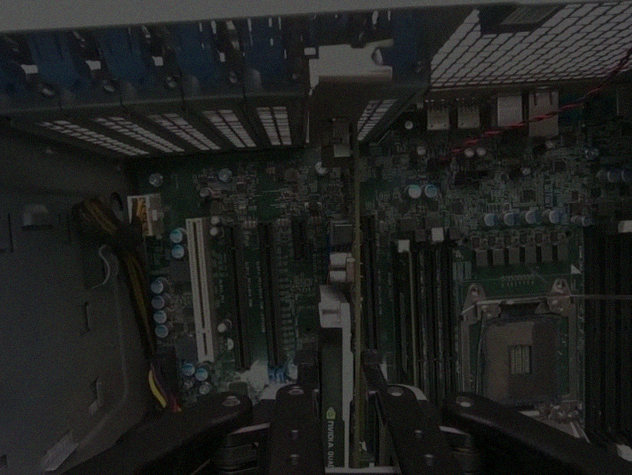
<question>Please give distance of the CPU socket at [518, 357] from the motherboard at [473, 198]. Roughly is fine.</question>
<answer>0.11 m</answer>
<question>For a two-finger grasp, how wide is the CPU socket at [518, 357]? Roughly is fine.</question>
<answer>0.08 m</answer>
